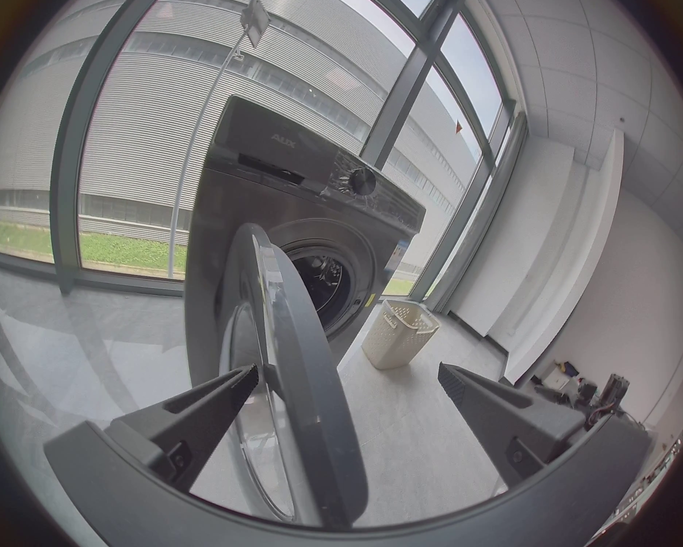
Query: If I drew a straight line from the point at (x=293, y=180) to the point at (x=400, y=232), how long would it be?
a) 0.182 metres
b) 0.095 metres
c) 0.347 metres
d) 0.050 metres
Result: c
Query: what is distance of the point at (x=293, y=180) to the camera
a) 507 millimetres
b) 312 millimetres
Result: b
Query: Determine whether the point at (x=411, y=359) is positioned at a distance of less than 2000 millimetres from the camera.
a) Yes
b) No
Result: a
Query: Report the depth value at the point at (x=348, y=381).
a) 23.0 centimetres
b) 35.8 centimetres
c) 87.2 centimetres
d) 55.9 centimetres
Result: c
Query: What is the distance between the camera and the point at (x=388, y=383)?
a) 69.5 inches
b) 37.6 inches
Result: b
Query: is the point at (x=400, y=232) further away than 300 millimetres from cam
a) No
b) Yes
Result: b
